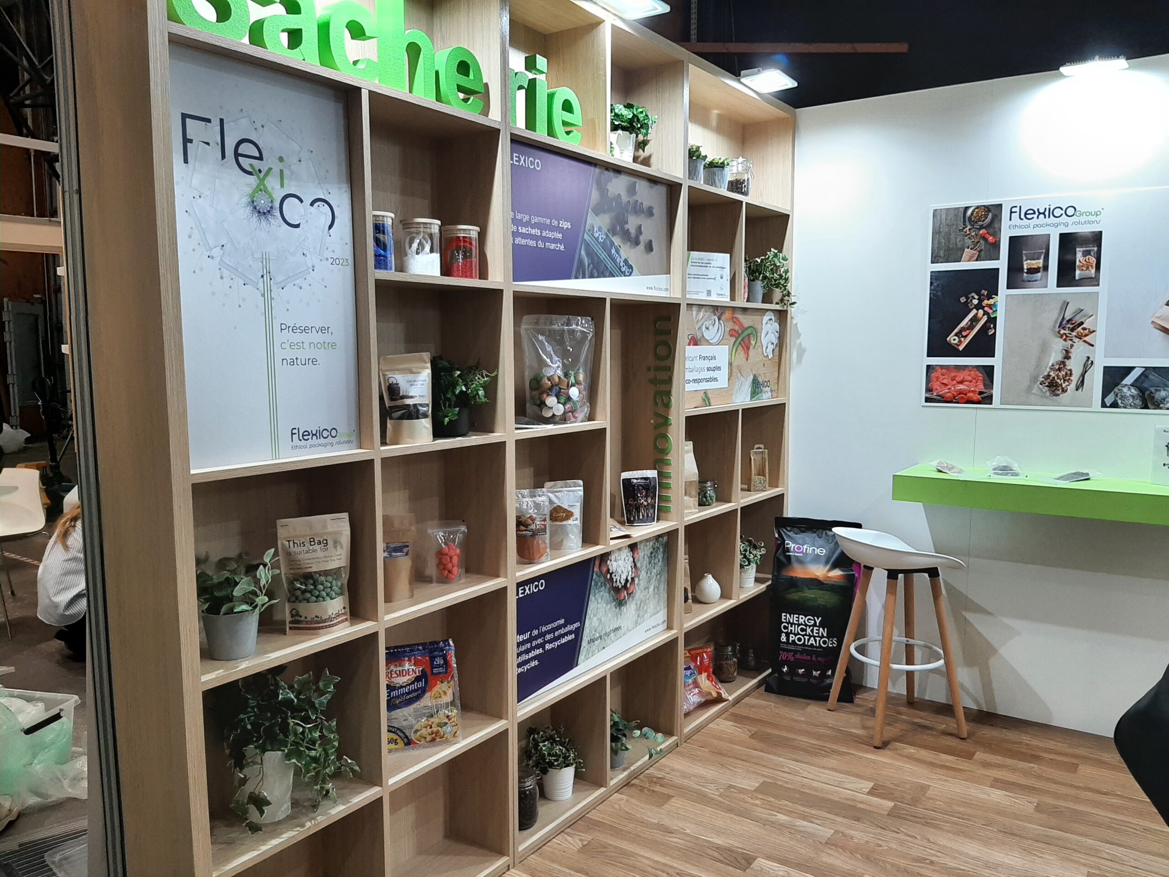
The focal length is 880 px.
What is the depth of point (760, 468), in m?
3.916
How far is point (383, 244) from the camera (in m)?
2.114
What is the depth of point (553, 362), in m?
2.718
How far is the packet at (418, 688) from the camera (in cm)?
234.9
